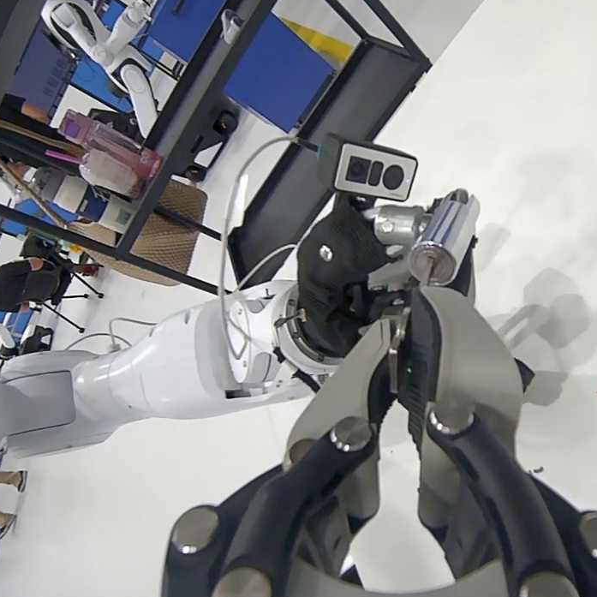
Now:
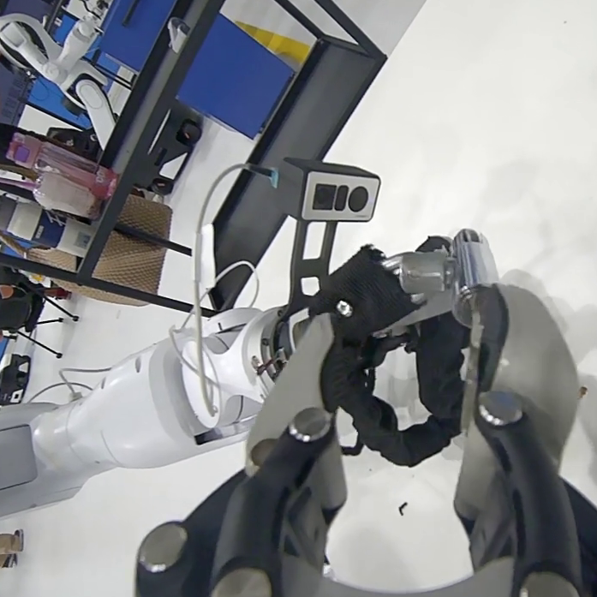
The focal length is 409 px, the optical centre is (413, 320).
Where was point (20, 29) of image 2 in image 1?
[71, 10]
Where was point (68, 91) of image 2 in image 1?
[113, 74]
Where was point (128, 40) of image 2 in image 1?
[177, 29]
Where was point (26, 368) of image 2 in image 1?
[48, 340]
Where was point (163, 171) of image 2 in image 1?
[197, 159]
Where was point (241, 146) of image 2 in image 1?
[276, 140]
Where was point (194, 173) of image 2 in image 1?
[226, 163]
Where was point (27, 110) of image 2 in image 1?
[70, 90]
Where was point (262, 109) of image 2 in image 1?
[300, 104]
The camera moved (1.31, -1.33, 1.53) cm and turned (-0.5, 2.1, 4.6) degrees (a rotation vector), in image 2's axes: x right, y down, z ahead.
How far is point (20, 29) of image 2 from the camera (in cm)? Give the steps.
Same point in image 1: (71, 10)
Lens distortion: too large to triangulate
Depth by eye ~ 201.6 cm
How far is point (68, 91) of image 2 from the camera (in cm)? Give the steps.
Same point in image 1: (113, 74)
Lens distortion: too large to triangulate
Depth by eye ~ 236.9 cm
